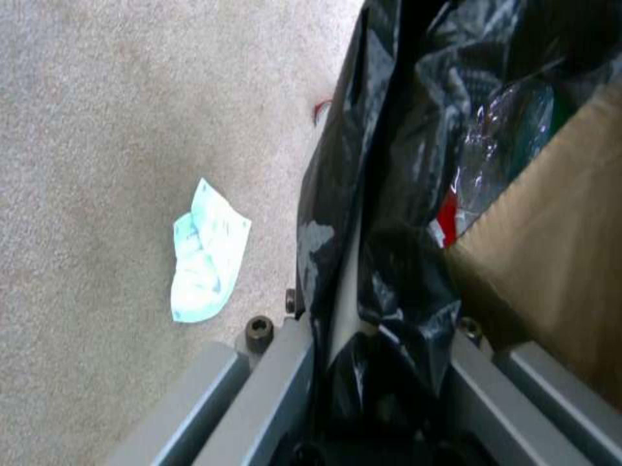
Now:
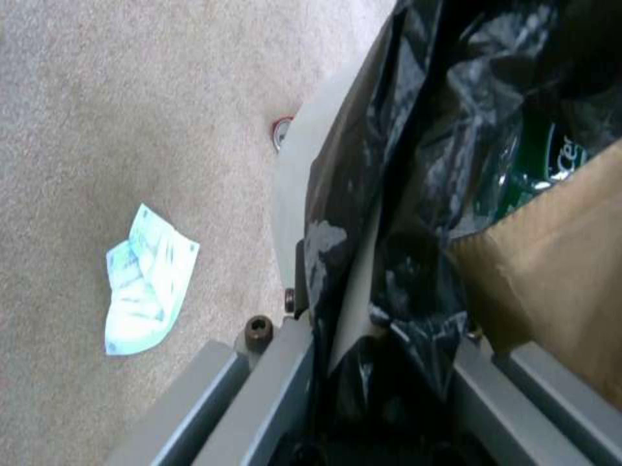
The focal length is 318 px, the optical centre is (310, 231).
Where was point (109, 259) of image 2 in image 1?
[174, 229]
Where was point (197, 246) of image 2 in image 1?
[249, 223]
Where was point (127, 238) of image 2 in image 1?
[189, 210]
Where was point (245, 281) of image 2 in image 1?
[290, 260]
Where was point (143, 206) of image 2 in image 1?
[203, 180]
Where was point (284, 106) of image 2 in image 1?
[324, 90]
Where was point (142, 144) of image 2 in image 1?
[202, 121]
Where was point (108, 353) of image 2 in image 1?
[174, 319]
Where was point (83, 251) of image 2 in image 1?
[151, 221]
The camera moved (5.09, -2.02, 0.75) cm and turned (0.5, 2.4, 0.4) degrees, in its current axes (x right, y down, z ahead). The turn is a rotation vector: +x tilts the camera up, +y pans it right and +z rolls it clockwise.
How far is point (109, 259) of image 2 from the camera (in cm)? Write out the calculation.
Match in image 1: (174, 229)
Lens distortion: small, but non-square pixels can throw off triangulation
Estimated depth ≈ 34.4 cm
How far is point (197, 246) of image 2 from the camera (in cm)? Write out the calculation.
Match in image 1: (249, 223)
Lens distortion: small
Corrected for the turn = (249, 223) rotated by (-0.5, -2.4, -0.4) degrees = (235, 226)
Parallax in x = 235 - 197 = 38 px
Pixels from centre = 235 - 310 = -75 px
Depth = (focal length × move right - pixels from centre × move ahead) / parallax = (318 × 5.09 - (-75) × 0.75) / 38 = (1618.62 - (-56.25)) / 38 = 1674.87 / 38 = 44.1 cm
